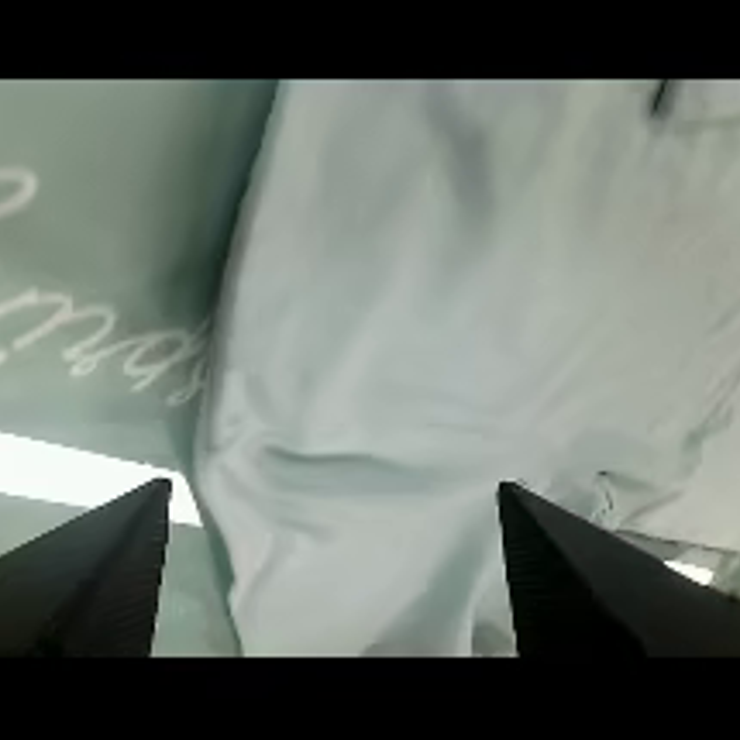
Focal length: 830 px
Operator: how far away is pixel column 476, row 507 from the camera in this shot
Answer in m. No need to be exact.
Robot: approximately 0.34 m
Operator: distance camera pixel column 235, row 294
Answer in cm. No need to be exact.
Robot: approximately 21 cm
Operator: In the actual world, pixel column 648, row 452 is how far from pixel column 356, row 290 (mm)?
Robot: approximately 231 mm
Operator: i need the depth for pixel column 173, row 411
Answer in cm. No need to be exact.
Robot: approximately 22 cm
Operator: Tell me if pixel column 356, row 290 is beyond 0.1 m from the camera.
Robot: yes
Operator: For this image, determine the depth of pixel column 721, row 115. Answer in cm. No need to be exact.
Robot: approximately 29 cm
